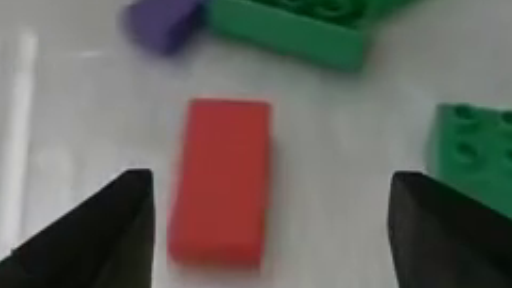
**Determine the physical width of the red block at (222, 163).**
~30 mm

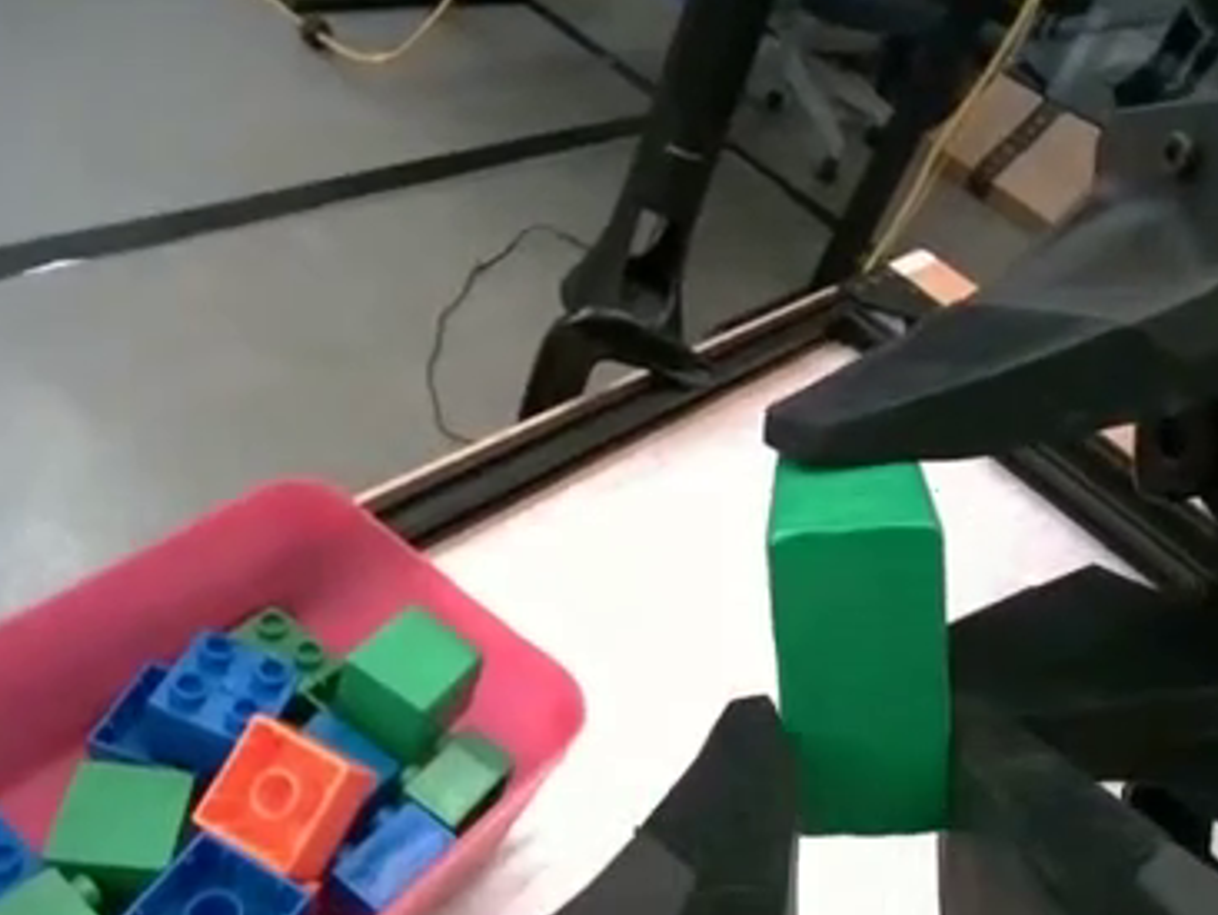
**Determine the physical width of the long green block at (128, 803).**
~31 mm

